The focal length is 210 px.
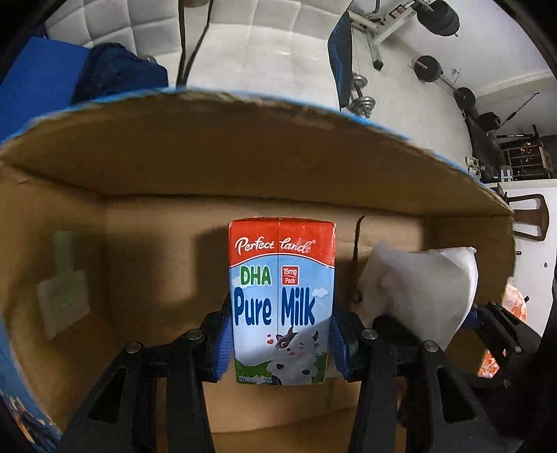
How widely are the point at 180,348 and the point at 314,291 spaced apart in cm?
6.2

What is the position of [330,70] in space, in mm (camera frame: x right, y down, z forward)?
(153, -507, 494)

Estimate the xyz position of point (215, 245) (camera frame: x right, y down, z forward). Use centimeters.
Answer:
(-4.4, 0.6, 14.1)

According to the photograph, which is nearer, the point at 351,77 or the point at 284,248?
the point at 284,248

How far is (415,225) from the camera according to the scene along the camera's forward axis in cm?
19.0

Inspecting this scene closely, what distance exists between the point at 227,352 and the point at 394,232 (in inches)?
6.79

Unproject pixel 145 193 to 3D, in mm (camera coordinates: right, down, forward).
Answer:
(-90, -28, 121)

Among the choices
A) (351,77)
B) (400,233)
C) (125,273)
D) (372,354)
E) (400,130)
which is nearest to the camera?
(372,354)

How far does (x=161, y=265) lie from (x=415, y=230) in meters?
0.231

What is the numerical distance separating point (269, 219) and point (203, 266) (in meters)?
0.070

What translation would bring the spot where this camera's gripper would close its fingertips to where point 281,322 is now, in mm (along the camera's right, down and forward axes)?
(1, 5, -38)

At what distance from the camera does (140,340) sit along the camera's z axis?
4.91 inches

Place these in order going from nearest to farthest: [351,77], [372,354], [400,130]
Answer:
1. [372,354]
2. [351,77]
3. [400,130]

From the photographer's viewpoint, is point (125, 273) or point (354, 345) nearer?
point (354, 345)

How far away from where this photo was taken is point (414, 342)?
9.1 centimetres

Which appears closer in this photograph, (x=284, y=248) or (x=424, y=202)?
(x=284, y=248)

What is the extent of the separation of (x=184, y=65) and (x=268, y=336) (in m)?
0.626

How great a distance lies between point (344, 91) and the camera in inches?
33.31

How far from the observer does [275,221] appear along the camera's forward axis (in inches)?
3.73

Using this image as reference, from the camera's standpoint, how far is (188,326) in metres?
0.137

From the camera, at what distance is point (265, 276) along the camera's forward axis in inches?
3.70

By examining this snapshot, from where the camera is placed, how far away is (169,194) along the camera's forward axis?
0.126 meters

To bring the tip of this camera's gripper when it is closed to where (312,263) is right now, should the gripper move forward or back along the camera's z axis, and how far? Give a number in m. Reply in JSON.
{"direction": "back", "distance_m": 0.035}

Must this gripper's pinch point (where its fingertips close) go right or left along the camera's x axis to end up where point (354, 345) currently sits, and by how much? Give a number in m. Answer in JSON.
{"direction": "right", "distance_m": 0.030}

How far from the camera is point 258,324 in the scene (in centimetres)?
9.2

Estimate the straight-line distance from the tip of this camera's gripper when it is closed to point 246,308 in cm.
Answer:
4.0

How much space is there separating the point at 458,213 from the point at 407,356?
0.166 meters
